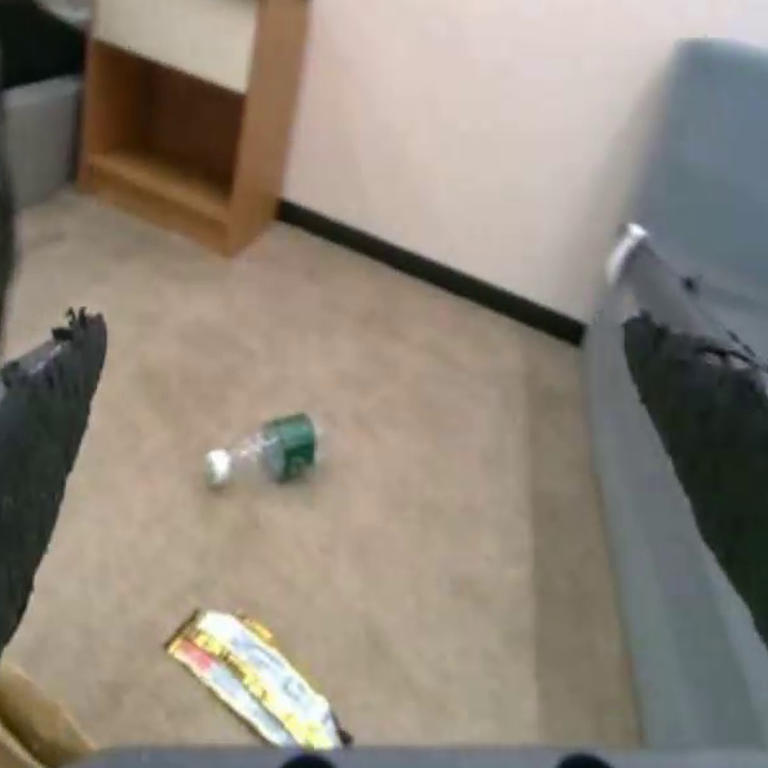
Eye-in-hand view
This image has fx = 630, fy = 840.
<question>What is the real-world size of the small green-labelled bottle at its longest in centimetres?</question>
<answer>15</answer>
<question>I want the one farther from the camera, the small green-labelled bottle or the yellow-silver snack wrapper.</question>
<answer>small green-labelled bottle</answer>
